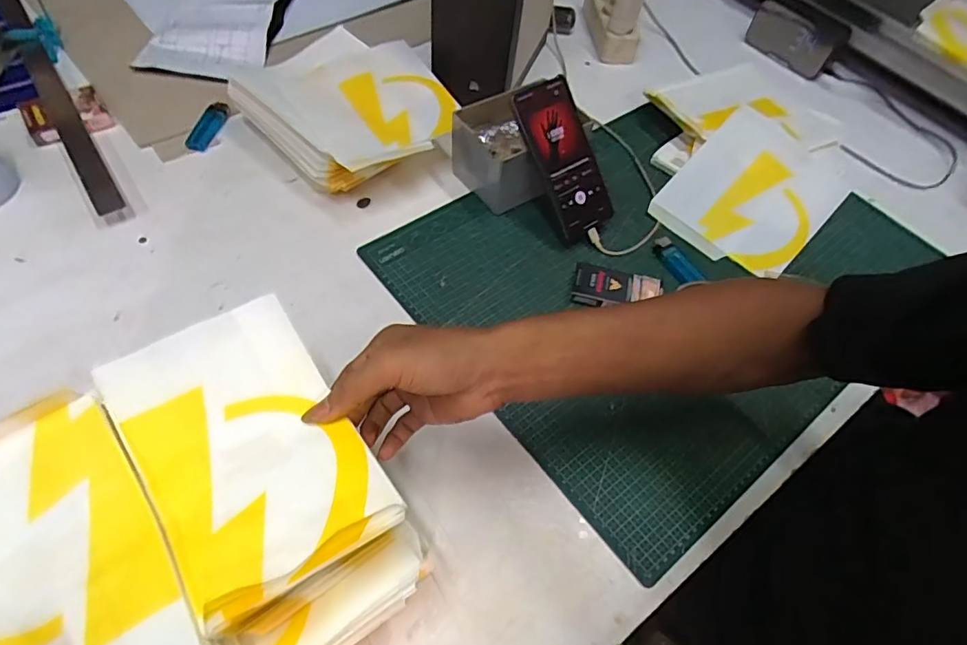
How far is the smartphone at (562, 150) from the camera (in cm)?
56.9
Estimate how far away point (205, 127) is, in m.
0.636
